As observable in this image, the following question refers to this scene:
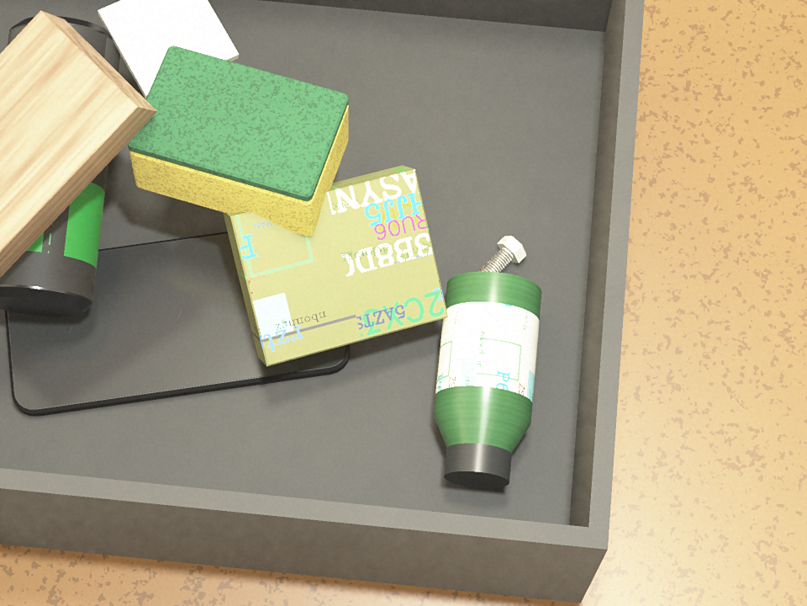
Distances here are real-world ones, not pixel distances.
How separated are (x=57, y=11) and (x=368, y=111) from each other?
16.9 centimetres

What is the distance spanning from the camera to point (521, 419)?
0.845 metres

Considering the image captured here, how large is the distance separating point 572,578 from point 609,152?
0.620ft

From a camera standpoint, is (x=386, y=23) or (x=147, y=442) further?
(x=386, y=23)

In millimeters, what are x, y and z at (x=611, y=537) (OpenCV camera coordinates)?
(97, 109, 865)

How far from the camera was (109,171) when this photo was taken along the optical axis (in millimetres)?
923

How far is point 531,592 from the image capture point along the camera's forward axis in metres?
0.842

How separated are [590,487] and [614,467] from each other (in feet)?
0.404

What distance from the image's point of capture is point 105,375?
88.0cm

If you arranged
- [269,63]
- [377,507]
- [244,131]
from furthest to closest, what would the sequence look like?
[269,63] > [244,131] > [377,507]

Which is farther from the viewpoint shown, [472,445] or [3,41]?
[3,41]

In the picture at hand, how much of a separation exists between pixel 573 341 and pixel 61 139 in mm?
267

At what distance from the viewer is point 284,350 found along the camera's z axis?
0.847 meters

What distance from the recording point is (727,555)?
0.863 metres

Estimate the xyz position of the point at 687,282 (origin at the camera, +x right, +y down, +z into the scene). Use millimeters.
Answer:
(138, -10, 907)

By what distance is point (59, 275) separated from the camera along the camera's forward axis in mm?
844

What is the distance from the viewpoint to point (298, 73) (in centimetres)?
94.1

